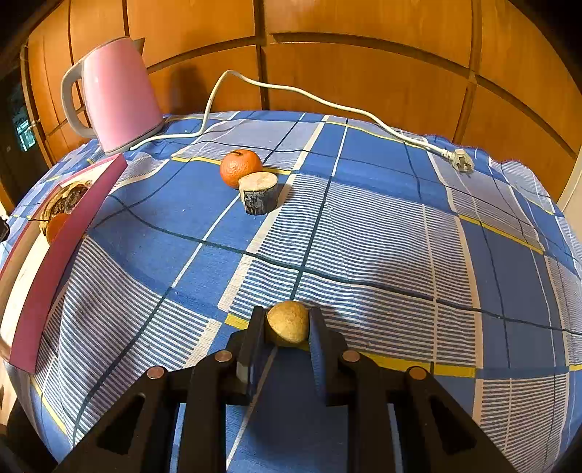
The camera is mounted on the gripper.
[request] What is the distance between point (264, 207) and the tan round fruit seen at (287, 322), measured point to point?
[reply] 9.8 cm
[request] Estimate the distance from the camera to the tan round fruit seen at (287, 322).
[reply] 10.5 cm
[request] What depth does the camera see point (218, 78) at?
[reply] 33.6 cm
[request] Relative to the camera, is point (382, 120) nearer than point (423, 319)? Reply YES or NO.
[reply] NO
[request] Which of point (282, 275) or point (264, 207) is the shorter distance from the camera?
[reply] Point (282, 275)
[request] Can you tell me whether point (297, 220) or point (148, 287) is closer to the camera?
[reply] Point (148, 287)
